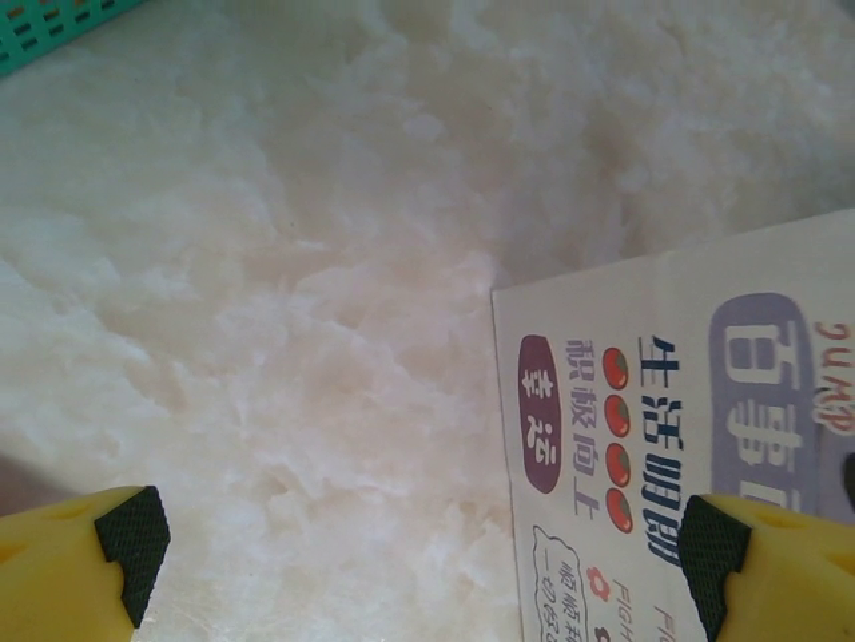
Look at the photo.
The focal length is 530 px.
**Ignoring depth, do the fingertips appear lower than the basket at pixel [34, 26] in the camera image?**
yes

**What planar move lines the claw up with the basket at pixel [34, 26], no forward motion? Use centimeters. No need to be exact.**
left 13 cm, then up 9 cm

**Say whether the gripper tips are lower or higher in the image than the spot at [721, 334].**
lower

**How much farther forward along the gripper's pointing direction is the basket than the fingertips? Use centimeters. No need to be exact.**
14 cm

